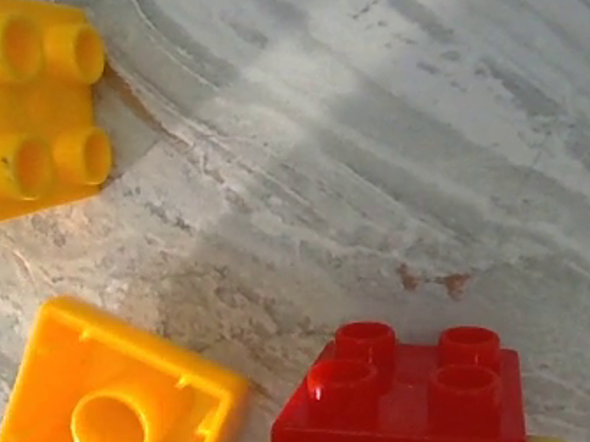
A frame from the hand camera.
- What depth does the camera see the yellow lego at pixel (x=107, y=439) at (centimeters)?
- 11.2 cm.
- the spot at (x=287, y=367) further from lens than the spot at (x=546, y=14)
(yes/no)
- Yes.
- Camera-to-spot at (x=506, y=67) range (centimeters)?
- 10.2 cm.
- Between the spot at (x=564, y=367) and the yellow lego at pixel (x=107, y=439), what's the distance (centimeters)?
- 7.4 cm.
- I need the actual distance from the spot at (x=489, y=270) to the spot at (x=420, y=100), not the on-screen one. (Unit: centimeters)
- 3.0 cm.
- Tell me the distance from the viewpoint to the spot at (x=564, y=367). (Unit: centimeters)
- 10.8 cm.
- How far apart, point to point, are the spot at (x=232, y=114) and the spot at (x=506, y=67) (centimeters)?
- 4.5 cm.
